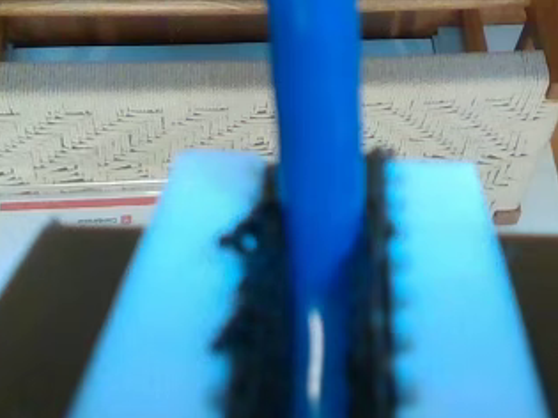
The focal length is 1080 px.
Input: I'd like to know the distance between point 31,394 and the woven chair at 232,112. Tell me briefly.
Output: approx 140 cm
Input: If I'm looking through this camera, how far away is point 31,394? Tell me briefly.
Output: 7 cm.
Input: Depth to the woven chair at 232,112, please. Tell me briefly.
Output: The depth is 147 cm.
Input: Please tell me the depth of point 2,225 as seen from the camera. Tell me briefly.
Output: Around 168 cm.
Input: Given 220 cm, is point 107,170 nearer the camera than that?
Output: Yes
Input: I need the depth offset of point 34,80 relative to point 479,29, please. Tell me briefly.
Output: I'd say -29 cm.
